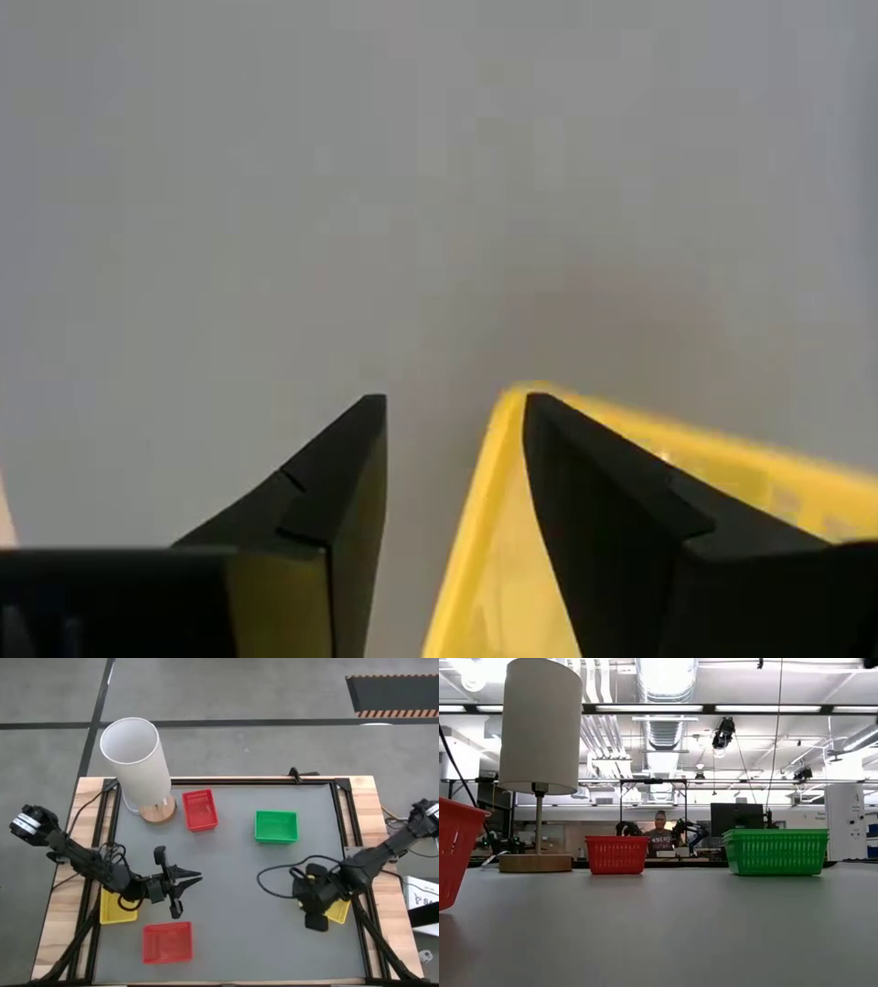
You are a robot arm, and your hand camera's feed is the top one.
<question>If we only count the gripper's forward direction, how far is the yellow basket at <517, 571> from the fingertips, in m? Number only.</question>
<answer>0.079</answer>
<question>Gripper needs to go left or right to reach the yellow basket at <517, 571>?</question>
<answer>right</answer>
